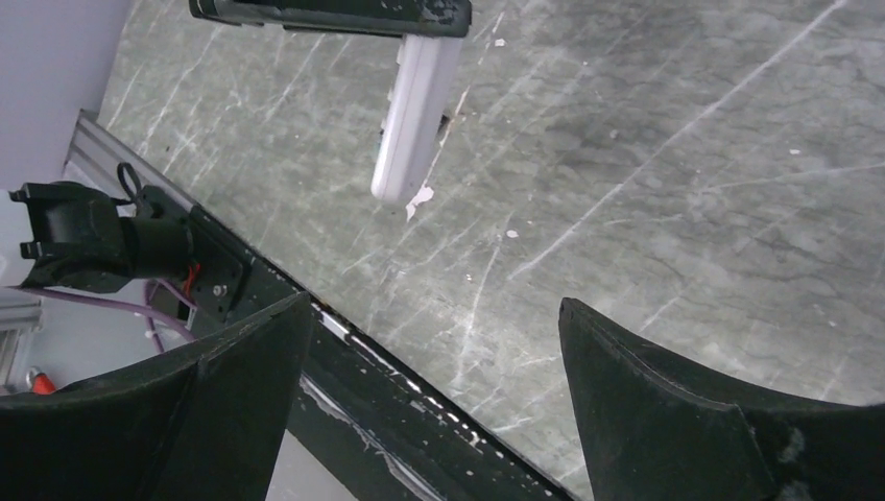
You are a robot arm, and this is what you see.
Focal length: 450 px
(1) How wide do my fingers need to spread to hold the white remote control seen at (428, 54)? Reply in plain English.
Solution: The real width of the white remote control seen at (428, 54) is roughly 0.021 meters.
